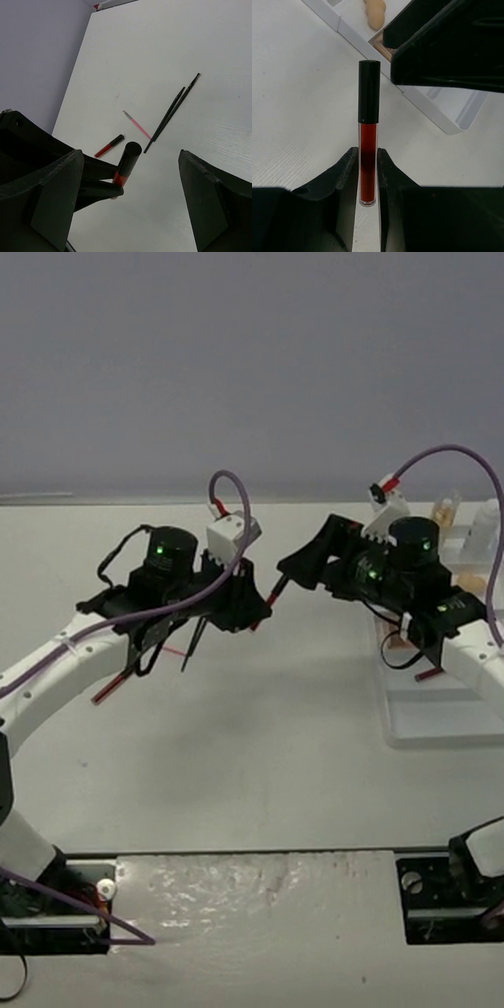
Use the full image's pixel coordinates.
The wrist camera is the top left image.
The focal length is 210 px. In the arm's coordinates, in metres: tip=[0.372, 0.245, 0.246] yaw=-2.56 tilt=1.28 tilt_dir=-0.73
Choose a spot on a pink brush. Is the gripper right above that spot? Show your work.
Pink brush: at (137, 125)
Where the gripper would land: (233, 176)
Offset right in the picture ≈ -0.191 m
Offset up in the picture ≈ 0.127 m
Picture right, in the arm's axes = (cos(yaw), sin(yaw)) = (cos(-2.56), sin(-2.56)) = (-0.836, -0.549)
Picture up, in the arm's axes = (-sin(yaw), cos(yaw)) = (0.549, -0.836)
Move = offset right · picture right + offset up · picture up = -0.191 · (-0.836, -0.549) + 0.127 · (0.549, -0.836) = (0.229, -0.001) m
New position = tip + move = (0.372, 0.245) + (0.229, -0.001) = (0.601, 0.244) m
Distance to move = √(0.229² + (-0.001)²) = 0.229 m
Lined up (within 0.02 m)? 0.229 ≥ 0.02, so no
